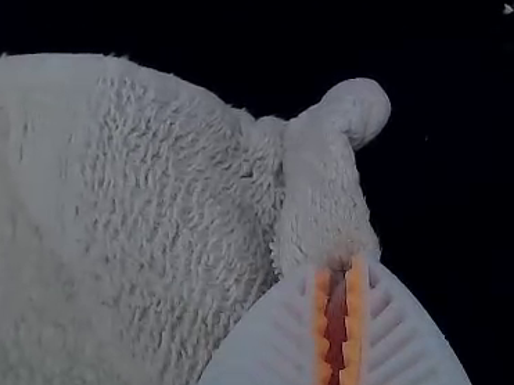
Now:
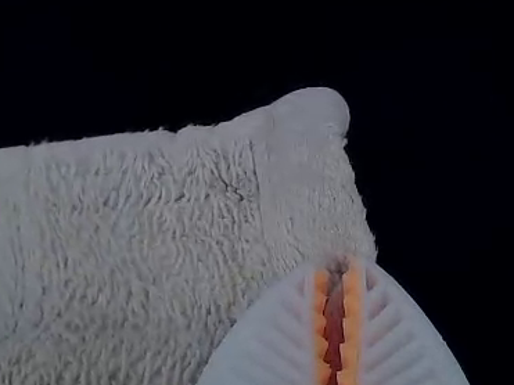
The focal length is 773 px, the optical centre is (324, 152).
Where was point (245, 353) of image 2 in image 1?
moved
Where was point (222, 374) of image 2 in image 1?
moved
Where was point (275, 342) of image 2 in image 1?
moved
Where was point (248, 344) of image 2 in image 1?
moved
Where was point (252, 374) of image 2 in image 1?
moved
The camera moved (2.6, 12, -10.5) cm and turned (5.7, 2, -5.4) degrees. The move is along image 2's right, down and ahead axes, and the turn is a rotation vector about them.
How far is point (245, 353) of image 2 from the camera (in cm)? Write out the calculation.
Match in image 1: it moved, so can't triangulate
Depth by eye ≈ 10.6 cm
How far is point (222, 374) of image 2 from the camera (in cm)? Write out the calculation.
Match in image 1: it moved, so can't triangulate
Depth by eye ≈ 10.3 cm
